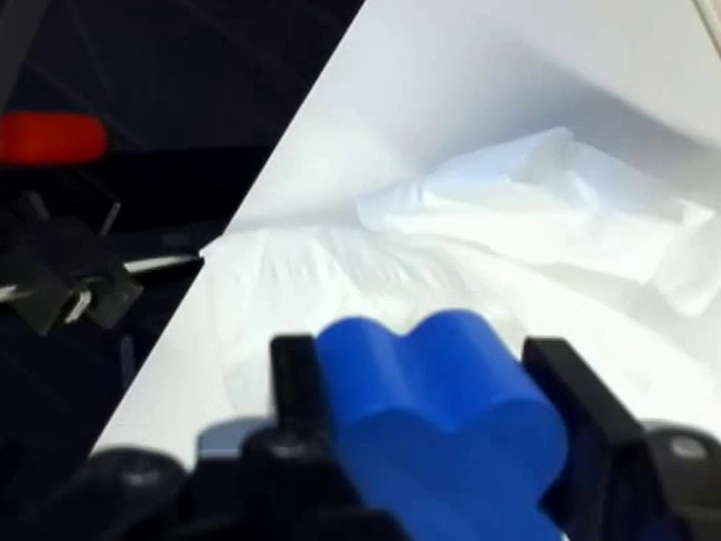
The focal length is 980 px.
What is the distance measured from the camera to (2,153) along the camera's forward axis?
1.270ft

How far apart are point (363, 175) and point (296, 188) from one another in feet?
0.096

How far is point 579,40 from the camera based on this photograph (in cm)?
35.9

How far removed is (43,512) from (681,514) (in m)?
0.069

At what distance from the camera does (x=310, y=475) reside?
0.119 metres

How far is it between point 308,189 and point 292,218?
0.014m

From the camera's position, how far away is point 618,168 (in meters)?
0.332

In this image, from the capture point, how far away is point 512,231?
0.330 meters

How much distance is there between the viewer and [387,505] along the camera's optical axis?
149mm

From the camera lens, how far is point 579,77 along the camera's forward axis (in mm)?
360

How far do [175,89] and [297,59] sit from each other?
0.183 m

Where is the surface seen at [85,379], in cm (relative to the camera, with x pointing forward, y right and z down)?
(131.4, -37.8, 14.9)

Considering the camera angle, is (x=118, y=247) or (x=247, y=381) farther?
(x=247, y=381)

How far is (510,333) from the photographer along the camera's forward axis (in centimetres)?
33.9

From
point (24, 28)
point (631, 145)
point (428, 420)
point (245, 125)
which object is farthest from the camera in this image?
point (245, 125)

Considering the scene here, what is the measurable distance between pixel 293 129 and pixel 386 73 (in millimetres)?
44

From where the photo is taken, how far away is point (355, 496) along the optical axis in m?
0.116

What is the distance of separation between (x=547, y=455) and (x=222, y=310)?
28.0 cm

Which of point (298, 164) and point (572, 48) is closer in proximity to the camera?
point (572, 48)

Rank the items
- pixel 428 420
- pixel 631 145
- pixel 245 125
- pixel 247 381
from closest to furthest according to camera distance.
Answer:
pixel 428 420 → pixel 631 145 → pixel 247 381 → pixel 245 125

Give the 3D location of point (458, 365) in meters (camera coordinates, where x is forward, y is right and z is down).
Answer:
(0.162, 0.015, 0.015)

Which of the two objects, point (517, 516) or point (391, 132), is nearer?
point (517, 516)

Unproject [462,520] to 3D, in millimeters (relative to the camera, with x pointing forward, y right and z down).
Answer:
(152, 15, 38)
